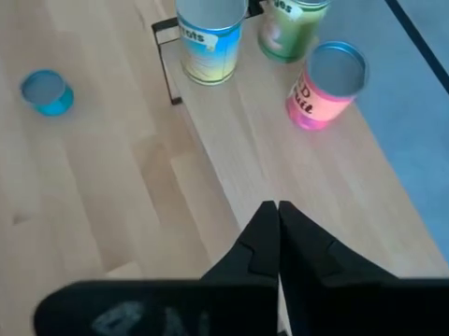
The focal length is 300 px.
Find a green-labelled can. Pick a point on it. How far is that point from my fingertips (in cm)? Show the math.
Where the fingertips would meet: at (275, 219), depth ≈ 10.9 cm
Green-labelled can: at (293, 17), depth ≈ 31.1 cm
Ahead = object depth - fingertip depth = 31.1 - 10.9 = 20.2 cm
Right of the fingertips ≈ 3.8 cm
Down from the fingertips ≈ -17.4 cm
Total distance = √(ahead² + right² + down²) = √(20.2² + 3.8² + (-17.4)²) = 26.9 cm
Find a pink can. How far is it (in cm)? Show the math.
Pixel: (332, 79)
Edge pixels: (295, 123), (354, 48)
Apparent size = √((354 - 295)² + (123 - 48)²) = 95 px
True size ≈ 9.9 cm
Distance from the camera = focal length × true size / apparent size = 300 × 9.9 / 95 = 31.3 cm
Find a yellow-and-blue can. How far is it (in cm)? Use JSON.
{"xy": [210, 18], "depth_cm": 27.9}
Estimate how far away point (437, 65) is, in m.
1.654
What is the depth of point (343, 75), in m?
0.298
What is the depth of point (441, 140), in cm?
152.4
